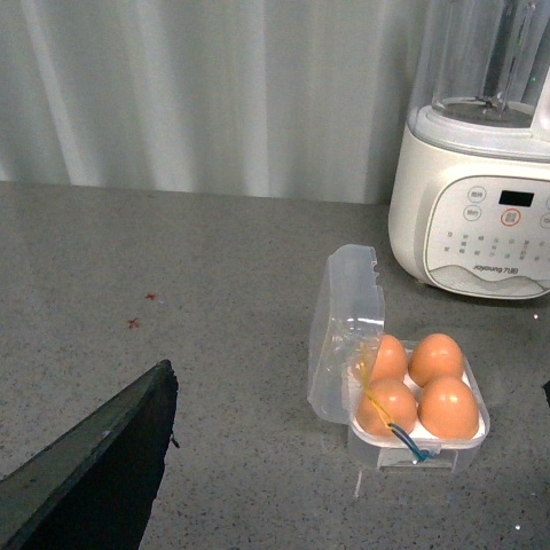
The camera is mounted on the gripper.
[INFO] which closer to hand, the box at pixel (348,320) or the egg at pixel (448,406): The box.
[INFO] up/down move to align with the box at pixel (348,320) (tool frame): Down by 0.084 m.
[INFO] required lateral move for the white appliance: Right.
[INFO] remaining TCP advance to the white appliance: 0.337 m.
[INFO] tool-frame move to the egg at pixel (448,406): Right by 0.077 m, down by 0.157 m and forward by 0.146 m.
